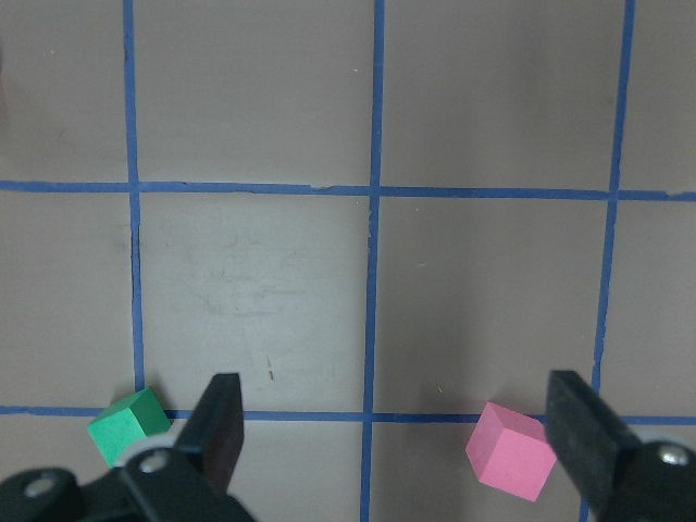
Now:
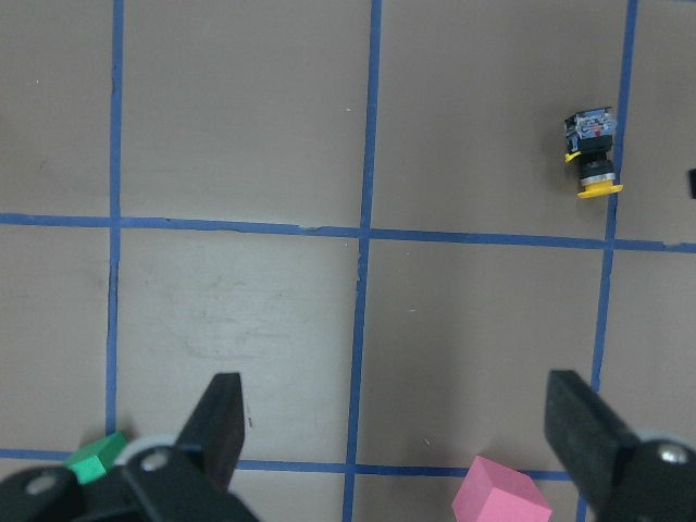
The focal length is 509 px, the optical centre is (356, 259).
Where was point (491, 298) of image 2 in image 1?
[498, 250]
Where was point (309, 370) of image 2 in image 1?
[325, 324]
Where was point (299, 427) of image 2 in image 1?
[317, 379]
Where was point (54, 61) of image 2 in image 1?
[68, 31]
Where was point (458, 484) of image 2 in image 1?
[470, 430]
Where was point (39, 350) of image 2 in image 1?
[68, 312]
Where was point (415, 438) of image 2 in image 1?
[429, 387]
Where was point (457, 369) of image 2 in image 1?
[467, 320]
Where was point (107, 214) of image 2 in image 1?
[125, 180]
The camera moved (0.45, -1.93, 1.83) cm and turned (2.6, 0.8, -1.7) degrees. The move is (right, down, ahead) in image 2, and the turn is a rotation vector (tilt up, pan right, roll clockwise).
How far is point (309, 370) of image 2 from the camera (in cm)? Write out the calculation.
Match in image 1: (325, 324)
Lens distortion: small
Corrected for the turn = (325, 324) rotated by (-2.6, -0.8, 1.7) degrees = (315, 347)
Disparity in y = 347 − 370 = -23 px
Pixels from centre = 347 − 259 = 88 px
Depth = (focal length × move down − pixels from centre × move ahead) ÷ disparity = (509 × (-1.93) − 88 × 1.83) ÷ (-23) = (-982.37 − 161.04) ÷ (-23) = -1143.41 ÷ (-23) = 49.7 cm
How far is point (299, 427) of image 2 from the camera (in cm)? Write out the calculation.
Match in image 1: (317, 379)
Lens distortion: small
Corrected for the turn = (317, 379) rotated by (-2.6, -0.8, 1.7) degrees = (305, 402)
Disparity in y = 402 − 427 = -25 px
Pixels from centre = 402 − 259 = 143 px
Depth = (focal length × move down − pixels from centre × move ahead) ÷ disparity = (509 × (-1.93) − 143 × 1.83) ÷ (-25) = (-982.37 − 261.69) ÷ (-25) = -1244.06 ÷ (-25) = 49.8 cm
